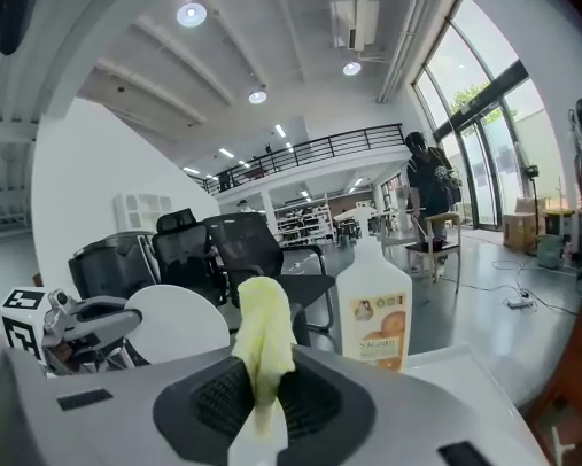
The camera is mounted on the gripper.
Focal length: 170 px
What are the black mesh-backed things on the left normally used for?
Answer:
Sitting on
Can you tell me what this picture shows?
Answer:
A wide-angle view of a bright, high-ceilinged indoor space shows a yellow cloth and a white spray bottle up close, with black office chairs, a railed upper level and a person near tall windows behind them.
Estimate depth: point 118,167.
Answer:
1.88 metres
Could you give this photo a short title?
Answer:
Gripper view in a bright workshop
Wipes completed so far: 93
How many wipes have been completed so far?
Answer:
So far, 93 wipes have been completed.
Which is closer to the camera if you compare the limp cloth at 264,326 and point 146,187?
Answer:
The limp cloth at 264,326
